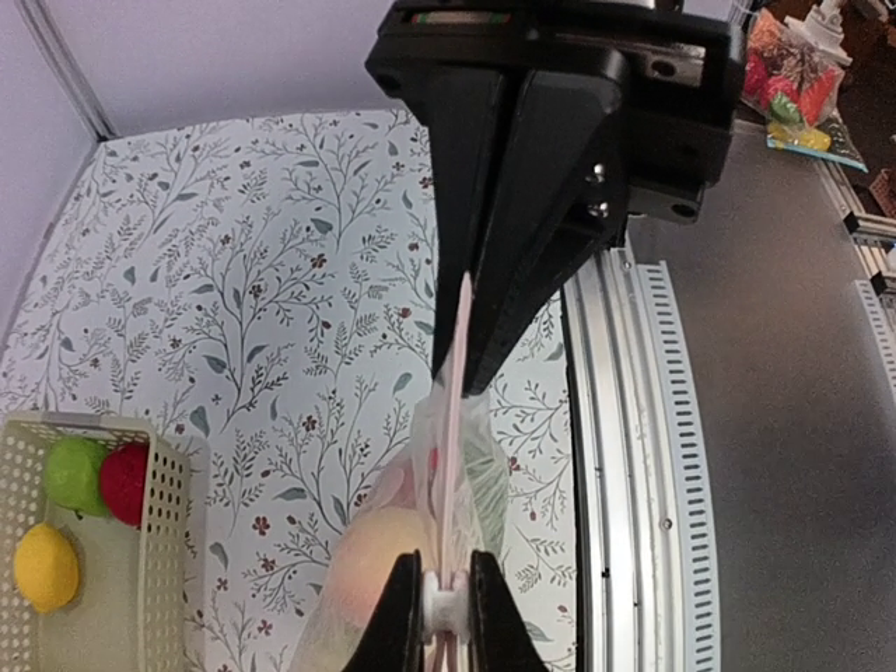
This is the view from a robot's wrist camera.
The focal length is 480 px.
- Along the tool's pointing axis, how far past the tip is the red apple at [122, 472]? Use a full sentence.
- The axial distance from the jaws to the red apple at [122, 472] is 7.0 inches.
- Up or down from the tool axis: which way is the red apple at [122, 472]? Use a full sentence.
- In the gripper frame, the vertical direction toward the red apple at [122, 472] is down.
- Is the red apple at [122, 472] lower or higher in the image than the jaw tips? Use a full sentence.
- In the image, the red apple at [122, 472] appears higher than the jaw tips.
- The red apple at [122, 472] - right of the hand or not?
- No
